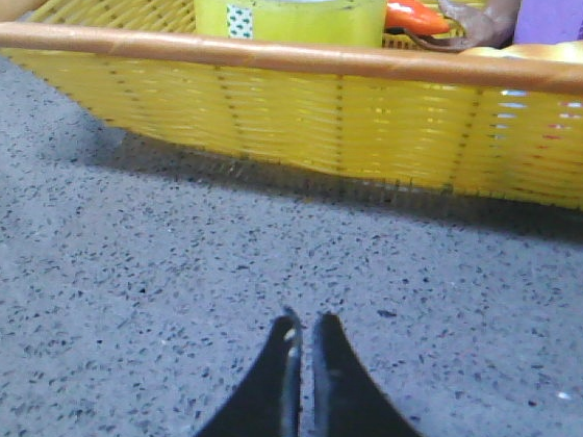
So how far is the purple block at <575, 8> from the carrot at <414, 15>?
~9.7 centimetres
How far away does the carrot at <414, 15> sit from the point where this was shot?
~33.5 centimetres
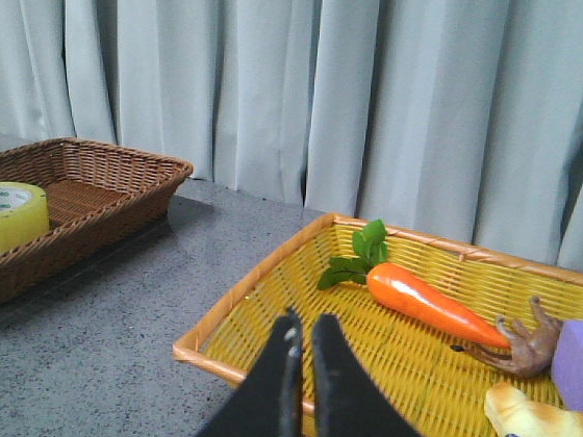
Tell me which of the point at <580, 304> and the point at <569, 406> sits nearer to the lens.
the point at <569, 406>
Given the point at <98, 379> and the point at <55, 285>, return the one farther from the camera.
the point at <55, 285>
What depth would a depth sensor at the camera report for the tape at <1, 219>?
~51.5 centimetres
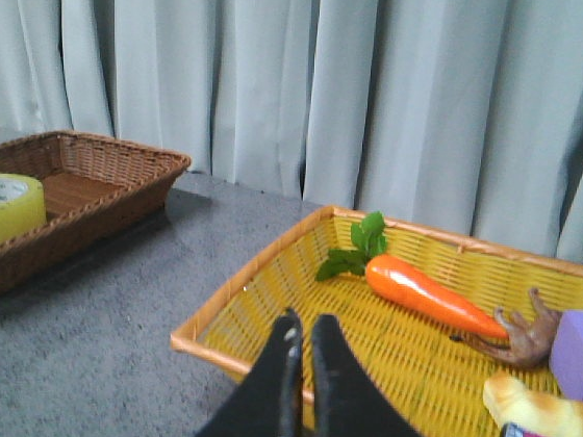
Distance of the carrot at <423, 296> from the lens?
~46.8 centimetres
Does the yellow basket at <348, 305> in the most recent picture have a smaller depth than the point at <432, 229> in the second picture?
yep
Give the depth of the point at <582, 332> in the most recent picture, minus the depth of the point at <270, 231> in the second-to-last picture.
-28.5 centimetres
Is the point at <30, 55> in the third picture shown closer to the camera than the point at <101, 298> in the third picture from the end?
nope
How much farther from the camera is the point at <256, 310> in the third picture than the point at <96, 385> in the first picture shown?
27.0 centimetres
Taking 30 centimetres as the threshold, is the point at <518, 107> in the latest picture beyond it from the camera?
yep
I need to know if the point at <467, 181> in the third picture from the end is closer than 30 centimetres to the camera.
yep
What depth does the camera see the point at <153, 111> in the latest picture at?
~81.1 centimetres
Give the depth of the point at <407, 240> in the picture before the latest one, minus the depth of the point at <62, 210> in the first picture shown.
31.9 centimetres
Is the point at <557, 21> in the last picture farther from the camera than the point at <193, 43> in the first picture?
yep
